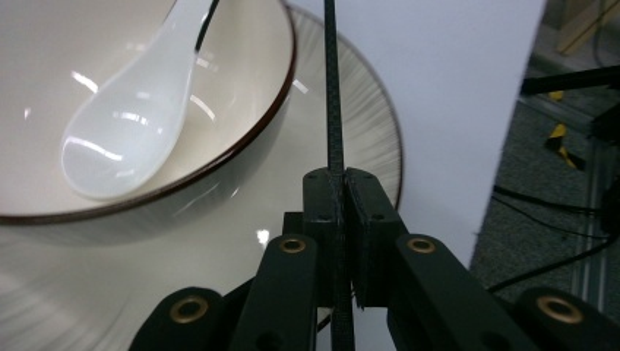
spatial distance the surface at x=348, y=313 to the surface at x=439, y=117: 5.5 in
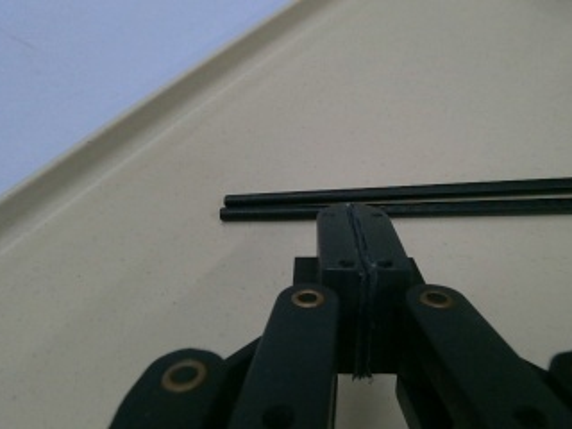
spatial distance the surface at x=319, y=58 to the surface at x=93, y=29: 4.6 in
